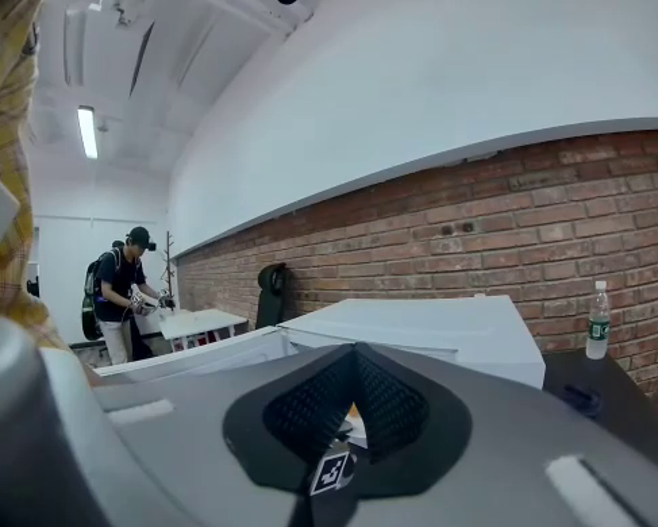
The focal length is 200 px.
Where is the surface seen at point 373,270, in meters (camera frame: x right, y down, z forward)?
(0.186, 0.033, 0.840)

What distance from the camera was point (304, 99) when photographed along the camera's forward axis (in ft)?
2.870

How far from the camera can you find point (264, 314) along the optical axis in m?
1.188

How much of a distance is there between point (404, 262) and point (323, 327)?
0.481 meters

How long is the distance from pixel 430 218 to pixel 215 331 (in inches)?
64.26

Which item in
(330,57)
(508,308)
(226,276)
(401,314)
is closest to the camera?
(508,308)

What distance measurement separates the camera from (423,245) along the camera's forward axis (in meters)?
0.692

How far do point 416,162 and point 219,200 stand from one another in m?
1.577

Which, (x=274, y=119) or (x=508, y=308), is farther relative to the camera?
(x=274, y=119)

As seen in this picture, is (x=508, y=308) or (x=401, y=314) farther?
(x=401, y=314)

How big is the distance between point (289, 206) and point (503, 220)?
0.923 meters

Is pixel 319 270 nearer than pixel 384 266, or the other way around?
pixel 384 266

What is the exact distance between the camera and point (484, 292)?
1.847 ft

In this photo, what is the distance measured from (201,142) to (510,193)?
2.937 metres

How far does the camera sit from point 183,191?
8.522 feet

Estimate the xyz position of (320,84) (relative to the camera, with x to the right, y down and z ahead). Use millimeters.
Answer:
(-69, -881, 798)

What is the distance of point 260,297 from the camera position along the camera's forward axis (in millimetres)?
1274

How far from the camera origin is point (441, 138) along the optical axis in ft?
1.615

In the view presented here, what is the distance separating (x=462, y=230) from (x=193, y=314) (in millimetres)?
2287

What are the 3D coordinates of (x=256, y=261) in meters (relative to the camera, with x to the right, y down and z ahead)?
(-0.529, -0.010, 1.461)

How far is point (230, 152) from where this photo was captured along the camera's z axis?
145.4 cm

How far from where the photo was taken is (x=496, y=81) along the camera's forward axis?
0.344m

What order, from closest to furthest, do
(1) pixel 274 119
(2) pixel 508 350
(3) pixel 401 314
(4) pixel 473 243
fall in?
(2) pixel 508 350 → (3) pixel 401 314 → (4) pixel 473 243 → (1) pixel 274 119
